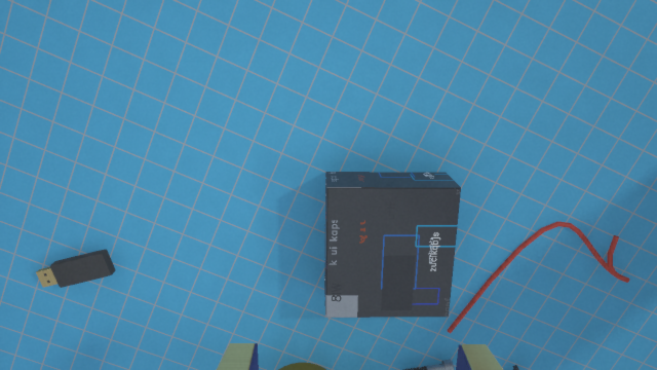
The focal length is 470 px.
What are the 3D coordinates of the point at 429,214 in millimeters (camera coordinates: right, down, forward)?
(61, 18, 283)

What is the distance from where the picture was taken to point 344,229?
28.5 centimetres

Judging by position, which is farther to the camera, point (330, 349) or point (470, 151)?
point (330, 349)

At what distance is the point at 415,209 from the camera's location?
0.282 metres

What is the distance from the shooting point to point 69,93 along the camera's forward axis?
0.956ft

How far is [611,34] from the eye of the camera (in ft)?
0.954

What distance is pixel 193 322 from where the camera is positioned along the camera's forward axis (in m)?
0.341

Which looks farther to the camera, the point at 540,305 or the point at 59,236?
the point at 540,305

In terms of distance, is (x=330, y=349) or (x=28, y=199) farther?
(x=330, y=349)

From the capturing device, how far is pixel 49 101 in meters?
0.293

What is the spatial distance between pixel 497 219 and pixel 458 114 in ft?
0.260

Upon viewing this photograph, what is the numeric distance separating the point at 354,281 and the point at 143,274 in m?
0.149

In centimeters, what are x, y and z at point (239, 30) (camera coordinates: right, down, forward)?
(-5.3, -9.3, 28.4)

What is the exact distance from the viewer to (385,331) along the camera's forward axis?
348 millimetres

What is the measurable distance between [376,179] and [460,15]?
4.35 inches

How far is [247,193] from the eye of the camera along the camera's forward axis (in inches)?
12.35
